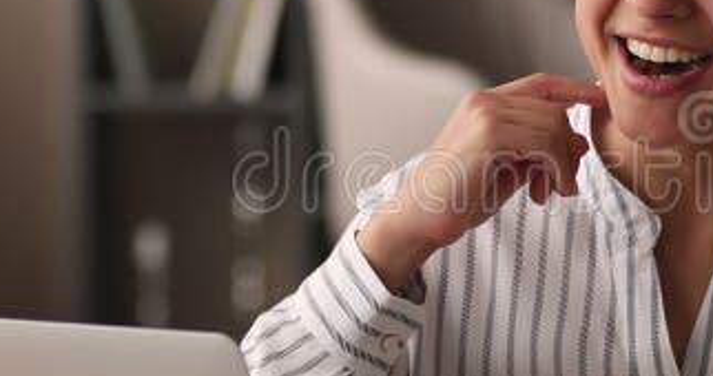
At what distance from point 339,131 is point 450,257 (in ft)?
7.96

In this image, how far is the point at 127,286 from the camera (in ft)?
15.6

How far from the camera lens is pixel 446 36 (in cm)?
413

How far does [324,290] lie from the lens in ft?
4.53

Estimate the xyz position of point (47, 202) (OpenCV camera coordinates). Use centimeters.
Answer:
(-65, 3, 475)

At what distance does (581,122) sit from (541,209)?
0.25 feet

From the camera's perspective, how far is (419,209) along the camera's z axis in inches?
53.6

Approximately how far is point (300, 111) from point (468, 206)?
10.4 feet

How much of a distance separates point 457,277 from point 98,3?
3183 mm

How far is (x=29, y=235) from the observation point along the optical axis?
4.77m

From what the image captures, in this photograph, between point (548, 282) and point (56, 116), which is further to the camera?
point (56, 116)

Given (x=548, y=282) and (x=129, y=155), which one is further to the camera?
(x=129, y=155)

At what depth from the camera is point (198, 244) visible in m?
4.83

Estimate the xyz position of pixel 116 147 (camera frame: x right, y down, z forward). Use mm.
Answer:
(-511, -88, 4819)

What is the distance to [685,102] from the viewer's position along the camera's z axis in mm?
1429

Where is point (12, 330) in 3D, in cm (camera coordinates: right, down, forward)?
(-15, 6, 101)

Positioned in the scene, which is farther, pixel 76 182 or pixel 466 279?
pixel 76 182

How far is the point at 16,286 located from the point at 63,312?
0.14m

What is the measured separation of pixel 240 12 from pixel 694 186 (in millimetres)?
3108

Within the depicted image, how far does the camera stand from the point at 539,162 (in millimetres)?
1375

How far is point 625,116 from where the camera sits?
1.44 meters
